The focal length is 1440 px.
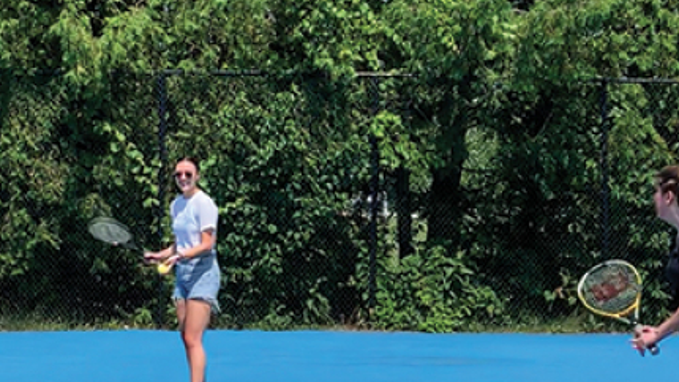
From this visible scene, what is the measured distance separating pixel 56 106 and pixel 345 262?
328 centimetres

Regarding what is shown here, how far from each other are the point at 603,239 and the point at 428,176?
6.08 ft

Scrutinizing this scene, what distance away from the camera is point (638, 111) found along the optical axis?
14.3 metres

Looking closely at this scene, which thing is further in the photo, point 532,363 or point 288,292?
point 288,292

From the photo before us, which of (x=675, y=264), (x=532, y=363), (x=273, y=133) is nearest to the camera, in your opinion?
(x=675, y=264)

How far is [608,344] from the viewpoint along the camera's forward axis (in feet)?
43.8

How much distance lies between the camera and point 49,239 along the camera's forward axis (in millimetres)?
14353

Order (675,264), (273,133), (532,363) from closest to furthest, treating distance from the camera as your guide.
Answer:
(675,264), (532,363), (273,133)

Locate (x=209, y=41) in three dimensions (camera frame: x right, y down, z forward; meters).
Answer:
(-1.32, -1.52, 14.65)

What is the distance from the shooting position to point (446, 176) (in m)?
14.7

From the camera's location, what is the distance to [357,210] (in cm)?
1448

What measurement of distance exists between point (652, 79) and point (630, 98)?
0.32 meters

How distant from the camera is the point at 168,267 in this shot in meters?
9.08

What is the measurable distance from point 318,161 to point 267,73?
1.01 metres

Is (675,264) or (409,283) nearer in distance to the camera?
(675,264)

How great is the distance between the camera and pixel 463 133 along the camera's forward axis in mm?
14560

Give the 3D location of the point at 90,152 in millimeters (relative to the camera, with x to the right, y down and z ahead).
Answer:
(-2509, -390, 14560)

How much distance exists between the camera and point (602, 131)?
1420 cm

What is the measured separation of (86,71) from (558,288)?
5.15 m

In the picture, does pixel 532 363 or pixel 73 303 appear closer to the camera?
pixel 532 363

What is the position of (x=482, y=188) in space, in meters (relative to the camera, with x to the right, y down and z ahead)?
(1.46, -0.02, 14.73)

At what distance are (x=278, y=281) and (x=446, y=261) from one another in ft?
5.53

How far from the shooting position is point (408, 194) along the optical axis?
14611mm
